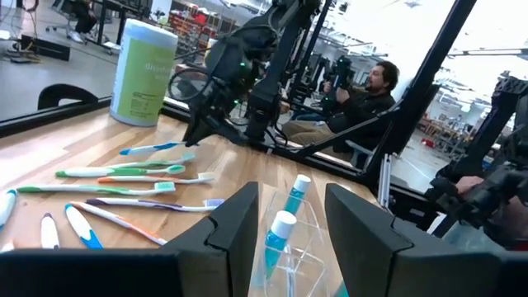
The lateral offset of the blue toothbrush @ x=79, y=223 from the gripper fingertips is 26.9 cm to the left.
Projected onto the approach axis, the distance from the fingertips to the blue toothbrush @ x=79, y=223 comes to 21.2 cm.
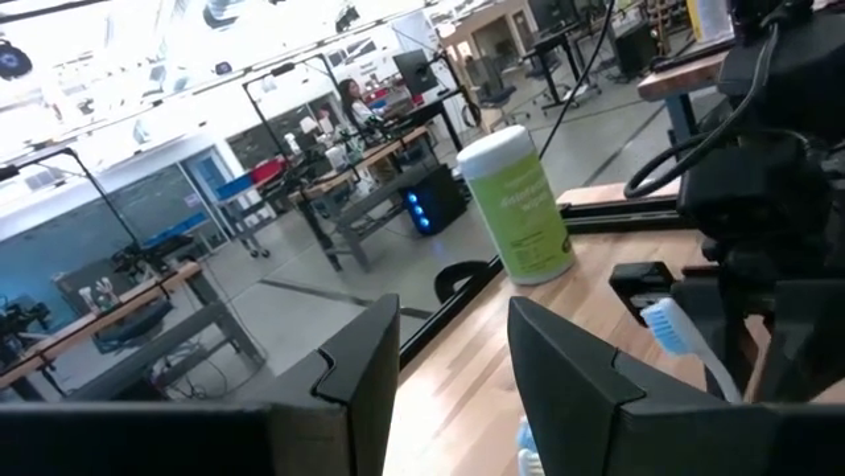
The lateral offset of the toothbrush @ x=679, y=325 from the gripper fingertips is 13.4 cm to the right.
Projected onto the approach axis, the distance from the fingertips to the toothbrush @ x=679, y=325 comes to 11.4 cm.
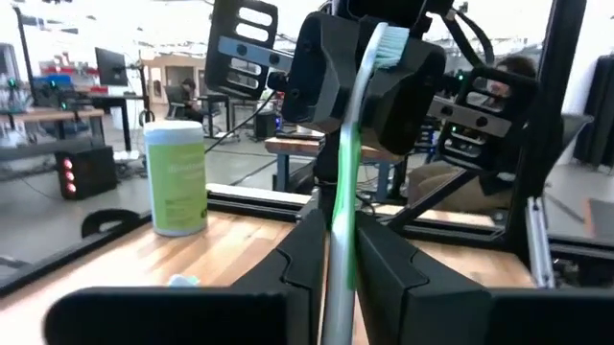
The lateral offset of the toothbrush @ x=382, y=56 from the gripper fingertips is 2.9 cm to the right.
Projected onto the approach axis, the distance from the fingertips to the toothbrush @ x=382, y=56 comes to 8.0 cm.
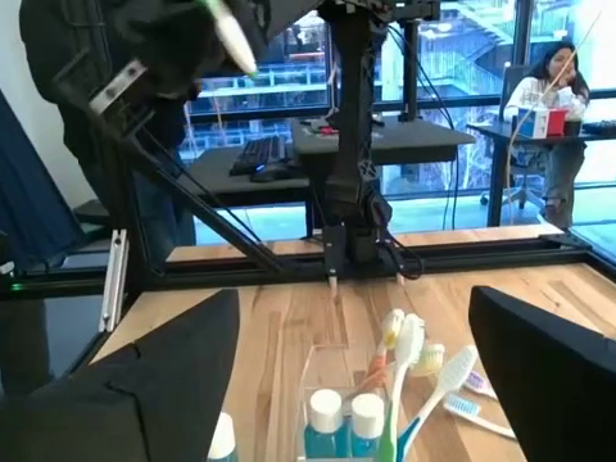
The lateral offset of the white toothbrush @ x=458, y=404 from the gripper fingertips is 11.8 cm to the right.
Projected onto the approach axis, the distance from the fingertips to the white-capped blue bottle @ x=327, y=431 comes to 12.3 cm.
